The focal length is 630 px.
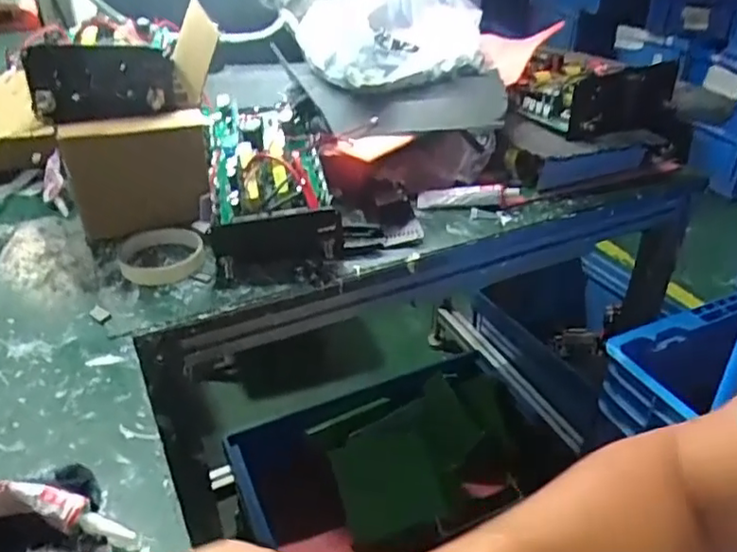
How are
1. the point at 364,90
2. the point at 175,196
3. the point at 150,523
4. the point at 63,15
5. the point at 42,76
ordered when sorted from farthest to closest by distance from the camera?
the point at 63,15 → the point at 364,90 → the point at 175,196 → the point at 42,76 → the point at 150,523

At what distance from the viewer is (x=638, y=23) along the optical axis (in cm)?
256.9

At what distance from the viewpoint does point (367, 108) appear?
835 millimetres

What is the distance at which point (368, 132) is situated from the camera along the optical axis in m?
0.772

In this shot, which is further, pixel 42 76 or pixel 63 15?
pixel 63 15

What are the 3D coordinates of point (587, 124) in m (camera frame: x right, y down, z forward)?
(0.282, -0.196, 0.812)

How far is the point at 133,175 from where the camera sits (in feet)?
2.277

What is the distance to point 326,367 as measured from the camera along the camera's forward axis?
151.4 centimetres

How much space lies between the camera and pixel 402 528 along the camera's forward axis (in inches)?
41.83

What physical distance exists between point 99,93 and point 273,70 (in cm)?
26.7

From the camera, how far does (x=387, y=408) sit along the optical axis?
1.135 meters

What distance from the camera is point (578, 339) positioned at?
1510mm

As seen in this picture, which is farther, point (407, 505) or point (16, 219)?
point (407, 505)

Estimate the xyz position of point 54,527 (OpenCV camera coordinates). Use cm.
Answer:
(-19.5, 15.6, 39.0)

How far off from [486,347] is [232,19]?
0.921m

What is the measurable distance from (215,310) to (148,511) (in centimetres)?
22.3

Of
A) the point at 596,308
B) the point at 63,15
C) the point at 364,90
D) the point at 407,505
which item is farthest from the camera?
the point at 596,308

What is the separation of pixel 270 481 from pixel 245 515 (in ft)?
0.211

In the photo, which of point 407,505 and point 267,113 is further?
point 407,505

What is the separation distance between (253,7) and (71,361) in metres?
0.722

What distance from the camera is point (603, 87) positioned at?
808mm

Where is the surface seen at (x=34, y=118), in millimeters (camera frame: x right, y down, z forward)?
(-319, -150, 600)
